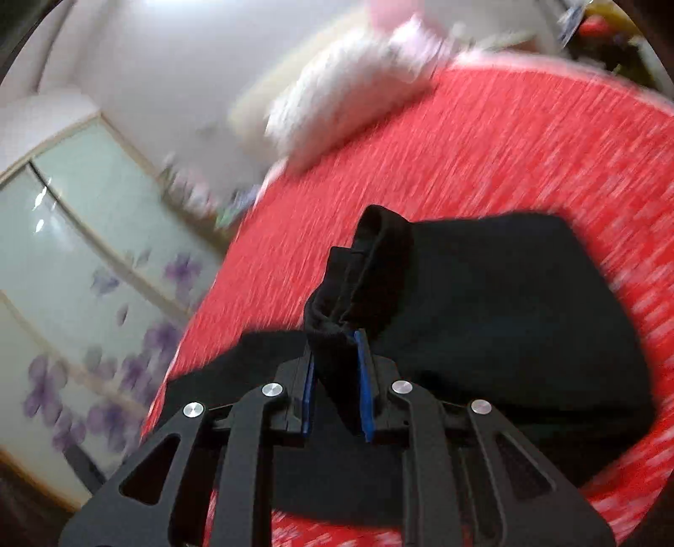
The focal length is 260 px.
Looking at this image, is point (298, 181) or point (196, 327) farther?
point (298, 181)

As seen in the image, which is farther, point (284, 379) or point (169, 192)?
point (169, 192)

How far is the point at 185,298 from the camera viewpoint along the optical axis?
1718 mm

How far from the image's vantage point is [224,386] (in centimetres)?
35.7

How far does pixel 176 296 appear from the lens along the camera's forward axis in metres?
1.658

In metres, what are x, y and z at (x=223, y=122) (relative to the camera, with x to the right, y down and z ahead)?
(-0.830, -1.101, 1.521)

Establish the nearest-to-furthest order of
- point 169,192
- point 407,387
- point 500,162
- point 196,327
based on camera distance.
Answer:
point 407,387, point 500,162, point 196,327, point 169,192

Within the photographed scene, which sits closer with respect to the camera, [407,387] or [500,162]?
[407,387]

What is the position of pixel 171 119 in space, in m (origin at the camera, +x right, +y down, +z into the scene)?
(-1.313, -1.225, 1.473)

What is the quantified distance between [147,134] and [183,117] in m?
0.443

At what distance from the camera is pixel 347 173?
69.1 centimetres

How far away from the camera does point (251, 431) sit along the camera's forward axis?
5.7 centimetres

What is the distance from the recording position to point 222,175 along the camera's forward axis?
71.12 inches

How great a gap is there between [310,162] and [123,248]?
150.3 centimetres

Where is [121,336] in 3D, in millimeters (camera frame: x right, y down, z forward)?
(-1376, 399, 1189)

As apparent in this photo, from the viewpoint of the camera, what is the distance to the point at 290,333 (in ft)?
1.142

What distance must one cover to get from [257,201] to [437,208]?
112.8 centimetres

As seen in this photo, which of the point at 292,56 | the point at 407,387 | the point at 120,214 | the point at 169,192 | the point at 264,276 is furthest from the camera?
the point at 169,192

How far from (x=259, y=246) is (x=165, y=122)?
176.0 cm

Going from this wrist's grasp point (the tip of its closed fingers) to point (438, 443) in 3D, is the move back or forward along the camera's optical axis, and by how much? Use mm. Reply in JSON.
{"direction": "back", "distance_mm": 78}

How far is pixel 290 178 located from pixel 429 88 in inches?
28.84

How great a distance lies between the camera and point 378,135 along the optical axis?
30.17 inches

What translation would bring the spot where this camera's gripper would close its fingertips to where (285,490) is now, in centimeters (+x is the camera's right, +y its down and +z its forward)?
(-5.0, 17.1, 5.1)

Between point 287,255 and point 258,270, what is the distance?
11.9 centimetres

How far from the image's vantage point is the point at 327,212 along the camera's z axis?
0.595m

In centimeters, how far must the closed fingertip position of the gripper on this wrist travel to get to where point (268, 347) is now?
25.8

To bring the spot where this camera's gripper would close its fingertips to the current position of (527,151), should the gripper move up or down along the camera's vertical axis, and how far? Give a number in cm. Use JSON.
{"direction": "up", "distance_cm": 21.4}
